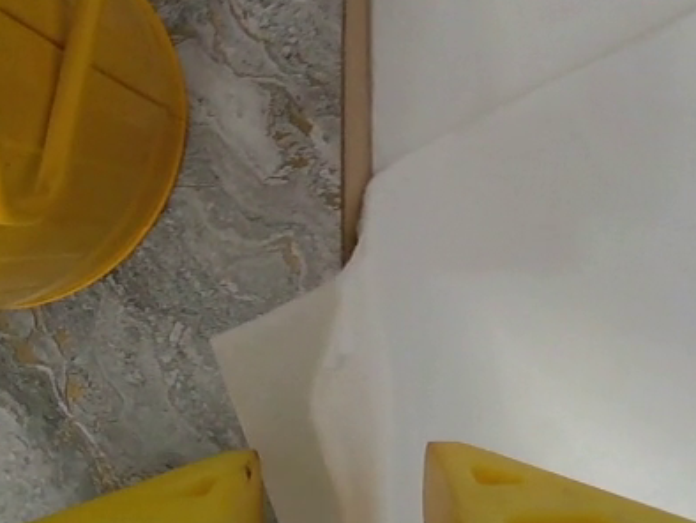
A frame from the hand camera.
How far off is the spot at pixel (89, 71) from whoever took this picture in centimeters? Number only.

9.8

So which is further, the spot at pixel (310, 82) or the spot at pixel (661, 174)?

spot at pixel (310, 82)

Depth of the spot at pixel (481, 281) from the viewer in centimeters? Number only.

14.2

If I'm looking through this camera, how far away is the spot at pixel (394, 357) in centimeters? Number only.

15.1

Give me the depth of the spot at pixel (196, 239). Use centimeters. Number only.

16.6

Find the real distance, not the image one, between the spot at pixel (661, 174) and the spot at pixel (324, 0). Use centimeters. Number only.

8.5

